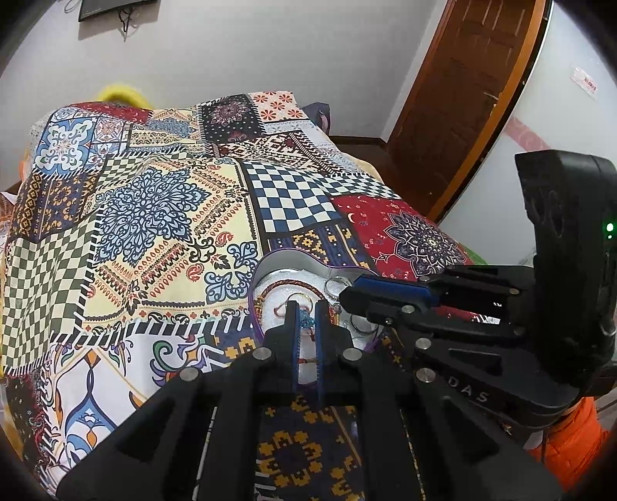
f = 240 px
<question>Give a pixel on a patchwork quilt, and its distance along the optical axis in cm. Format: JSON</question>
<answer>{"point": [162, 216], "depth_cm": 18.8}</answer>
